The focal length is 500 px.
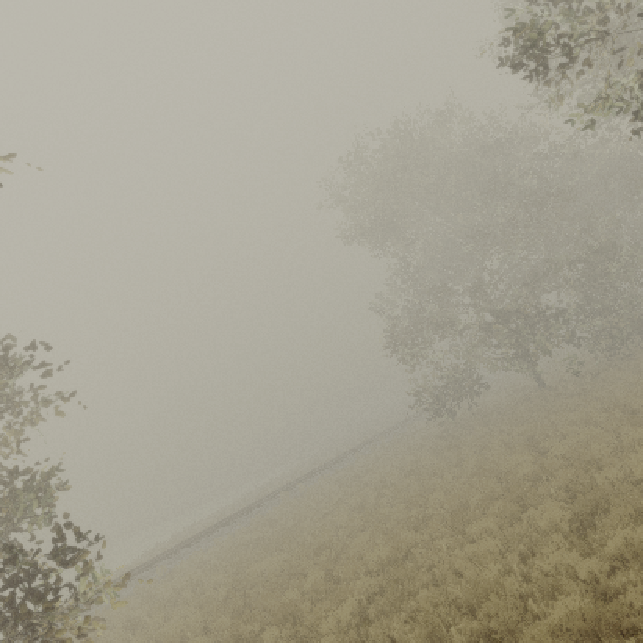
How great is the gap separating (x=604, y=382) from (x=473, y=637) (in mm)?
18404

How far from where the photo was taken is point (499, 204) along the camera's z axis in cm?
2391

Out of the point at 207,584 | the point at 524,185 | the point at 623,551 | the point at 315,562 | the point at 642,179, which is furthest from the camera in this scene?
the point at 524,185

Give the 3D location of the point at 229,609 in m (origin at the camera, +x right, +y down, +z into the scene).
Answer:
(-2.46, 7.43, 13.35)

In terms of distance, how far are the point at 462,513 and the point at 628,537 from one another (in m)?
5.18

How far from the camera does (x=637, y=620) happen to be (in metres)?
6.54

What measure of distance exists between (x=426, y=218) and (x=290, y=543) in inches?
859

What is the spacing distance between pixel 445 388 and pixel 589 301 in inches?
321

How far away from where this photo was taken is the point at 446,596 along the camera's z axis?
9051mm

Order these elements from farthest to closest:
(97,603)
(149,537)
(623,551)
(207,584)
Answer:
1. (149,537)
2. (207,584)
3. (97,603)
4. (623,551)

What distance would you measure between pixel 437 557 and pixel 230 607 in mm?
5618

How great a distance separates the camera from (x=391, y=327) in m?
28.2

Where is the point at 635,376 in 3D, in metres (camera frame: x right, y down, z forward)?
(11.88, 1.99, 20.38)

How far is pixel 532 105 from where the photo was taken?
22.8 metres

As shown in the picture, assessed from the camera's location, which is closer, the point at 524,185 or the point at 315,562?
the point at 315,562

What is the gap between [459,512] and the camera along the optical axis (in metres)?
12.9

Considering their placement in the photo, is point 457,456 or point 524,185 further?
point 524,185

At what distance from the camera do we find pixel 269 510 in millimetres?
28176

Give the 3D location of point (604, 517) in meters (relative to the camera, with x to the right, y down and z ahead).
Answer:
(4.91, 3.39, 9.49)

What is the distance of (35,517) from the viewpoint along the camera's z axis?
10.1m

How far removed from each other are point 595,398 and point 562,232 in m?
8.35

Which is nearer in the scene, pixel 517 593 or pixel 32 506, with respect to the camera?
pixel 517 593
